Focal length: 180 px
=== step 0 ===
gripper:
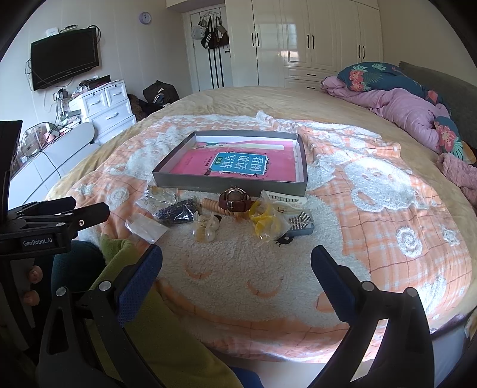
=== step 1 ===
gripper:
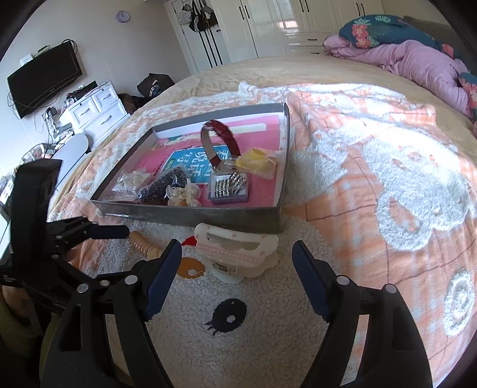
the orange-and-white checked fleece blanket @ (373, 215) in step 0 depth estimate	0.25 meters
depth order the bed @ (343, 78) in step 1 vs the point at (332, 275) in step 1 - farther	the bed @ (343, 78) in step 1
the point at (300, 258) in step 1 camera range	0.10 meters
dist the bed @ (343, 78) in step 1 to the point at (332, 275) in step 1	0.70 meters
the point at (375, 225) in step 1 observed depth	0.13 meters
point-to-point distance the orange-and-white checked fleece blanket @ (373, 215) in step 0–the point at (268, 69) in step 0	2.74 meters
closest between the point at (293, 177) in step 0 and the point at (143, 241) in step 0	the point at (143, 241) in step 0
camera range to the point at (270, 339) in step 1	0.10 meters
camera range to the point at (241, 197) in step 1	0.20 meters
